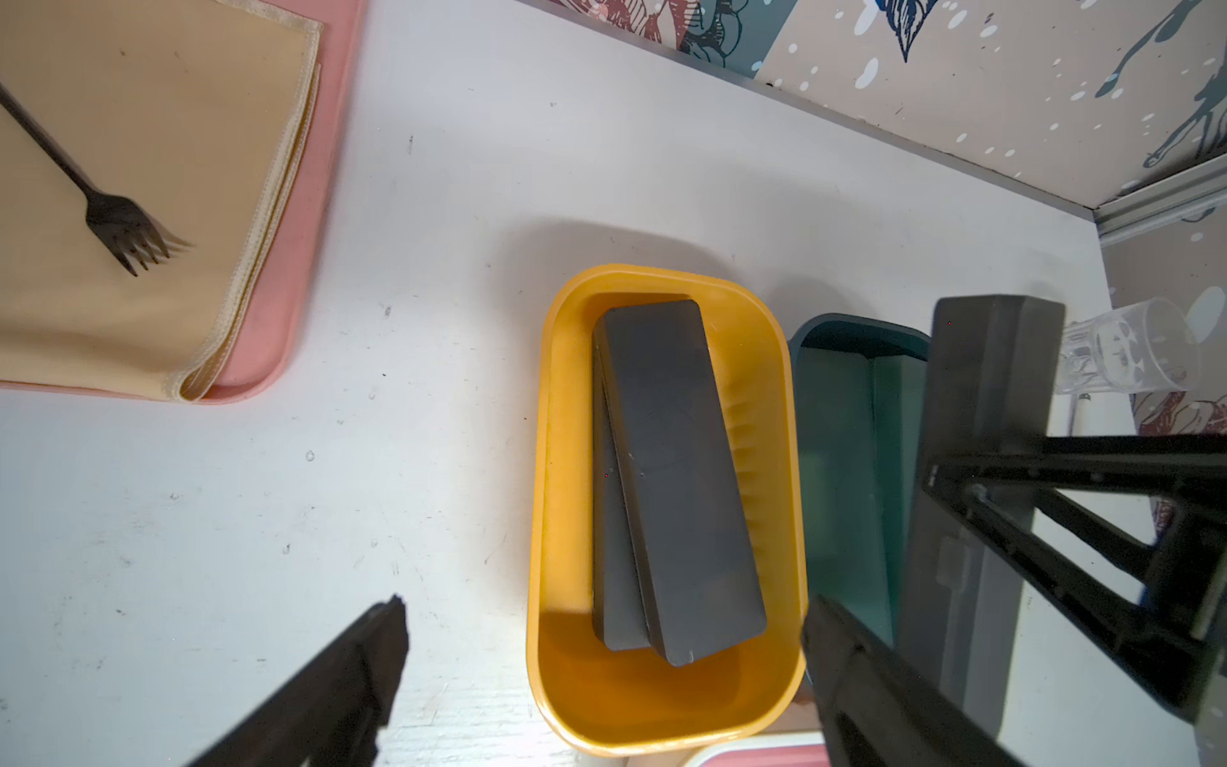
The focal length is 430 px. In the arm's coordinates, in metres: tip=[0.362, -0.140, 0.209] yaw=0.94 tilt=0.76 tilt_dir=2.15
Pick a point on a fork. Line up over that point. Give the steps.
Fork: at (126, 230)
Where the gripper would land: (508, 531)
Error right in the image ~ -0.216 m
Error up in the image ~ 0.155 m
Image right, in the arm's axes = (cos(yaw), sin(yaw)) = (cos(0.94), sin(0.94)) = (0.590, 0.808)
Image up, in the arm's axes = (-sin(yaw), cos(yaw)) = (-0.808, 0.590)
Move = error right * image right + error up * image up = -0.216 * (0.590, 0.808) + 0.155 * (-0.808, 0.590) = (-0.253, -0.083) m
New position = tip + move = (0.362, -0.140) + (-0.253, -0.083) = (0.109, -0.223) m
Distance to move = sqrt((-0.253)**2 + (-0.083)**2) = 0.266 m
Lined up already (within 0.02 m)? 0.266 >= 0.02, so no
